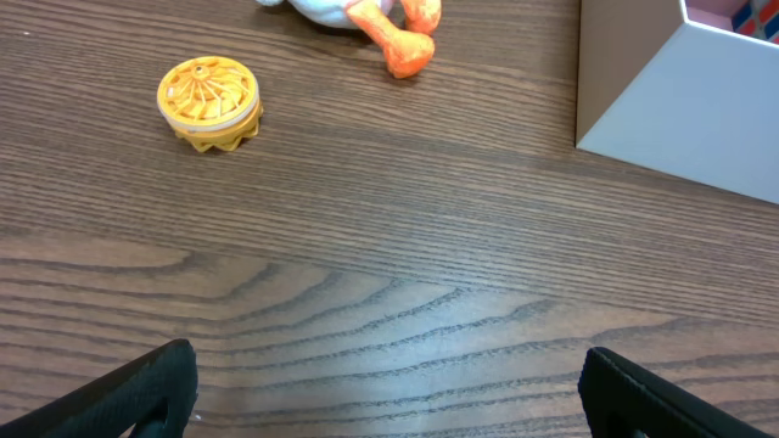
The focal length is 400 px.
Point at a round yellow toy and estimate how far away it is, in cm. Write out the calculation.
Location: (209, 104)
Edges: (186, 61), (239, 143)
Apparent size = sqrt((239 - 186)**2 + (143 - 61)**2) = 98 px
Actual size ~ 5.0 cm
Distance = focal length * actual size / apparent size = 400 * 5.0 / 98 = 20.4 cm
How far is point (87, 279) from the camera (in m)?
0.181
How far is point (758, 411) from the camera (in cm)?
19.1
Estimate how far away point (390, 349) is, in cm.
18.3
